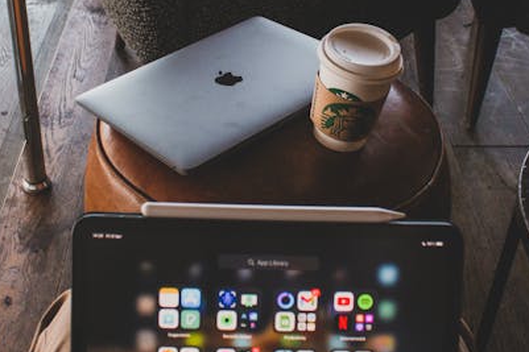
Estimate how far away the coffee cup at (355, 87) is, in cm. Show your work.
Endpoints: (365, 24), (346, 152)
Actual size ≈ 14.6 cm
Size in the image = √((365 − 346)² + (152 − 24)²) = 129 px
Focal length ≈ 740 px
Distance from the camera = focal length × actual size / size in the image = 740 × 14.6 / 129 = 83.8 cm
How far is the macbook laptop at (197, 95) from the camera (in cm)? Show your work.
Endpoints: (117, 132), (319, 42)
Actual size ≈ 27.8 cm
Size in the image = √((319 − 117)² + (132 − 42)²) = 221 px
Distance from the camera = focal length × actual size / size in the image = 740 × 27.8 / 221 = 93.1 cm
